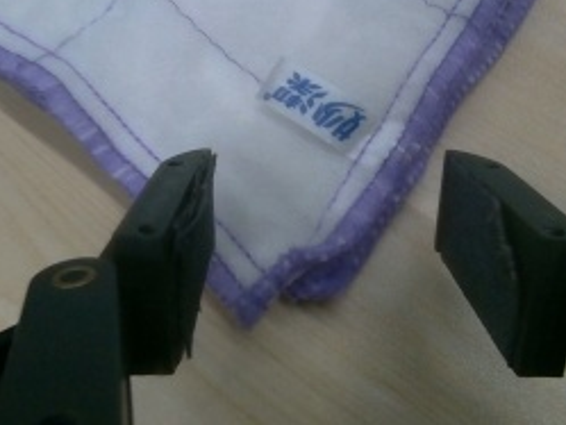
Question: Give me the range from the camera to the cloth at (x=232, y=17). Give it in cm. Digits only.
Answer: 14.7

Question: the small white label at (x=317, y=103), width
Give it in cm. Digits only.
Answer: 1.5

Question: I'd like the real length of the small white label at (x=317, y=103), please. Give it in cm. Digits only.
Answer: 3.0

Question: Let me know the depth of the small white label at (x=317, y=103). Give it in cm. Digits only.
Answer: 13.3

